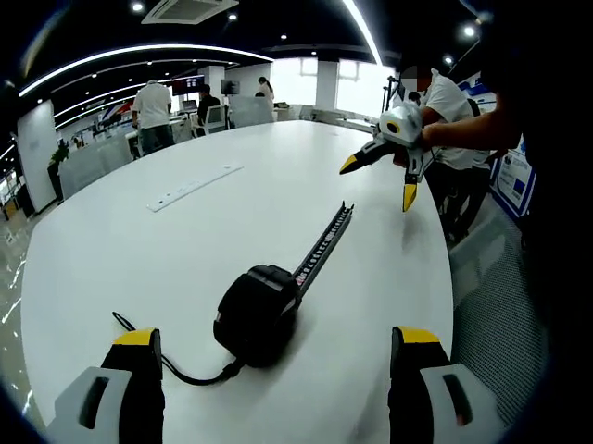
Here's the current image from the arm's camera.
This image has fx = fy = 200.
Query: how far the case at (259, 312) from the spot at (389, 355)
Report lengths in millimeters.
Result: That's roughly 159 millimeters.
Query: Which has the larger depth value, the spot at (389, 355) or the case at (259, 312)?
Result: Farther: the spot at (389, 355)
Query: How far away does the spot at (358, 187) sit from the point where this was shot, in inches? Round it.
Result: Somewhere near 19 inches.
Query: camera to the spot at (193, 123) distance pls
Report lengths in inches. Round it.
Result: Maybe 129 inches.
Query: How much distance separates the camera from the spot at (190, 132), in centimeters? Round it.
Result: 335 centimeters, roughly.
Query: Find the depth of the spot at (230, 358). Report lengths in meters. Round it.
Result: I'd estimate 0.16 meters.
